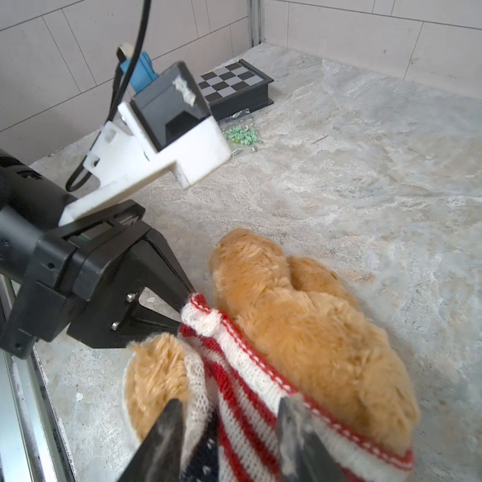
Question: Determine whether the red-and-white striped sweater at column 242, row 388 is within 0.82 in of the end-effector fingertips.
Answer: Nope

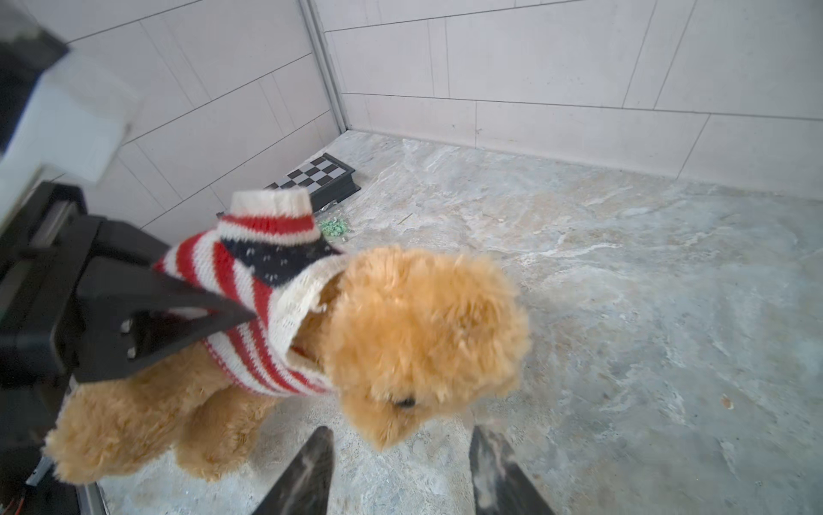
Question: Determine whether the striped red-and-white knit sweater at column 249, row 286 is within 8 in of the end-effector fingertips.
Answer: Yep

